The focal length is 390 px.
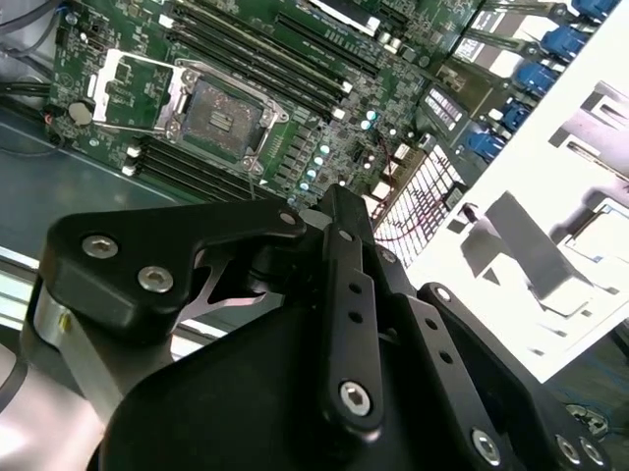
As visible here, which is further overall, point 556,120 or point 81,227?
point 556,120

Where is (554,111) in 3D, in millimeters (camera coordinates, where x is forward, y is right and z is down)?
(183, 115, -58)

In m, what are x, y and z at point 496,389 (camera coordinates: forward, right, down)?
(0.096, 0.046, 0.039)

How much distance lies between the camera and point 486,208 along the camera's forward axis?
0.211 m

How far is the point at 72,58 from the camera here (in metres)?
0.320

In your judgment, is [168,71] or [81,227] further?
[168,71]

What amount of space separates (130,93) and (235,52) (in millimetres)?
101

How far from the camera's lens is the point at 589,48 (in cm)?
16.9

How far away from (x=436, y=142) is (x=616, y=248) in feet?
0.878

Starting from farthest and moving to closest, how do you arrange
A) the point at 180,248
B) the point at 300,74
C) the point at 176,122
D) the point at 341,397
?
the point at 176,122, the point at 300,74, the point at 180,248, the point at 341,397

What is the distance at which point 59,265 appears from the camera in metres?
0.070

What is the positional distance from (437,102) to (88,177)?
302 millimetres

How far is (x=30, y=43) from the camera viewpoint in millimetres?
329

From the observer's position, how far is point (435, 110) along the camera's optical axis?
0.931 ft

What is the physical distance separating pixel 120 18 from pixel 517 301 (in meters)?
0.497

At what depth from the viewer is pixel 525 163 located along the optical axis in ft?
0.645

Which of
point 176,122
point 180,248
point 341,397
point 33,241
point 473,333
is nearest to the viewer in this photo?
point 341,397

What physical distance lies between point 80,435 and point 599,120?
58.1cm

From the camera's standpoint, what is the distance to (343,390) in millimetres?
66

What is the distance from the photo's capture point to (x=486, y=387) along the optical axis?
0.099 m

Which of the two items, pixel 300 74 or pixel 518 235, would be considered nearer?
pixel 300 74

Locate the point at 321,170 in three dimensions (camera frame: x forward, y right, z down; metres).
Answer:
(0.363, 0.008, -0.058)

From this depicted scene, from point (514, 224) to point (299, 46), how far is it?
244 millimetres
